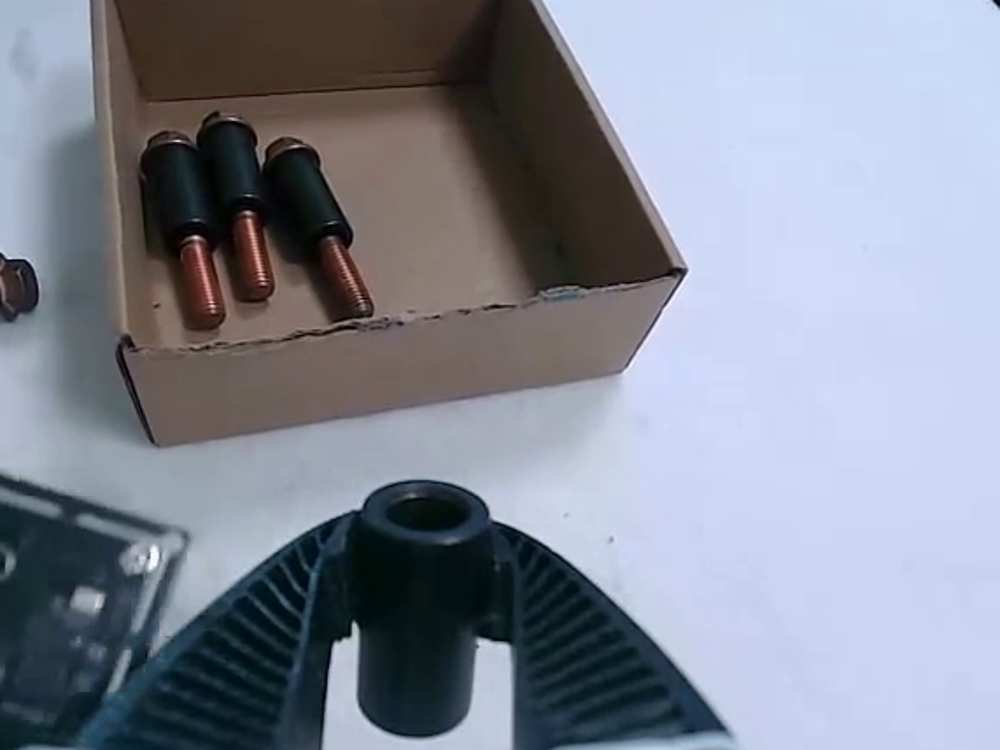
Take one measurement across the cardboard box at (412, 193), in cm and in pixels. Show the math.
Physical span ≈ 14.8 cm
Endpoints: (109, 220), (638, 174)
Span in pixels = √((638 − 109)² + (220 − 174)²) = 531 px
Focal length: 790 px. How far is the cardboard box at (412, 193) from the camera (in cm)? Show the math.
Depth = focal length × physical span ÷ span in pixels = 790 × 14.8 ÷ 531 = 22.0 cm
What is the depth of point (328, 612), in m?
0.115
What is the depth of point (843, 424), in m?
0.262
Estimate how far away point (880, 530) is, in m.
0.242
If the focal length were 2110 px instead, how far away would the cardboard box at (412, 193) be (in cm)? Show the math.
Depth = focal length × physical span ÷ span in pixels = 2110 × 14.8 ÷ 531 = 58.8 cm
